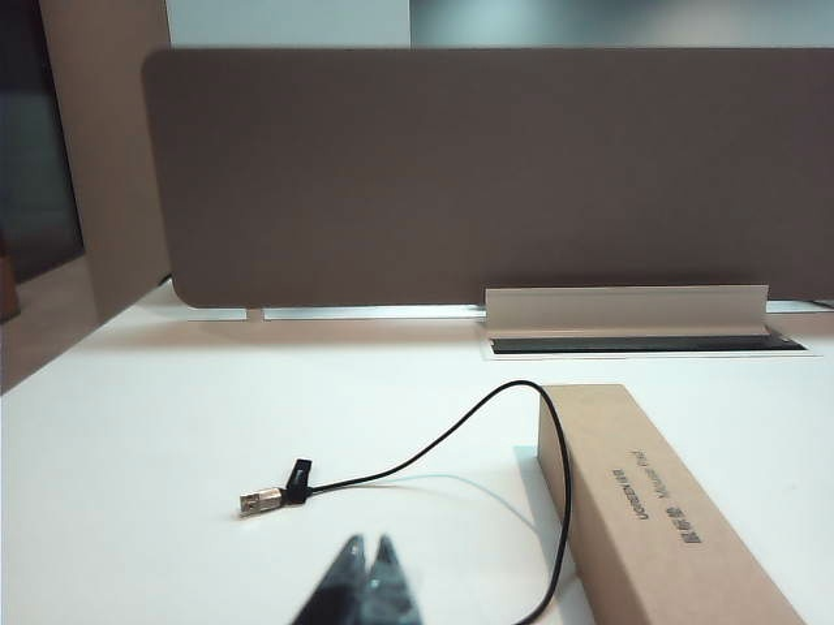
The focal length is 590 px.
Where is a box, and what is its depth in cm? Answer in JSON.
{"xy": [661, 560], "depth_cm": 28.5}
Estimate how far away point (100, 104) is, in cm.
251.3
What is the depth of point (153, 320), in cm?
83.7
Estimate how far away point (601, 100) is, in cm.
72.6
